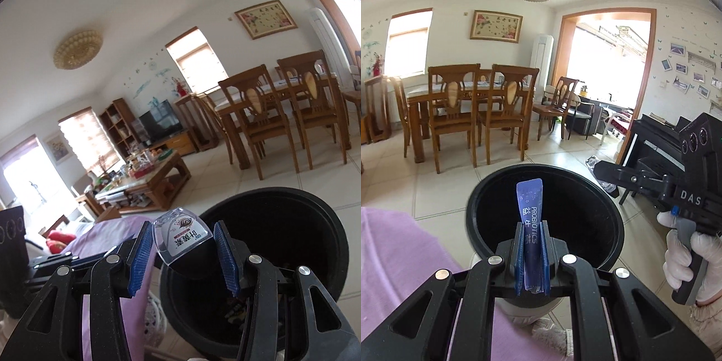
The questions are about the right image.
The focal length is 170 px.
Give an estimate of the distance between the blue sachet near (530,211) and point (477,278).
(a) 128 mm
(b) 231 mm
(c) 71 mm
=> c
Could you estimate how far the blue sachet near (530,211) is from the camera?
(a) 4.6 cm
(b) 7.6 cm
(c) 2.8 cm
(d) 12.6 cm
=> d
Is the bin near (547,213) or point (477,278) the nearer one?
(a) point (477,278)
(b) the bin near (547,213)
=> a
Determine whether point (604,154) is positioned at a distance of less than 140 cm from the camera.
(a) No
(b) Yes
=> a
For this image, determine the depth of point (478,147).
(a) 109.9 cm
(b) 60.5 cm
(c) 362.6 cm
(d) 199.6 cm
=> d
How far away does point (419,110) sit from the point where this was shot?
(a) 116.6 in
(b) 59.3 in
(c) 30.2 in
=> b
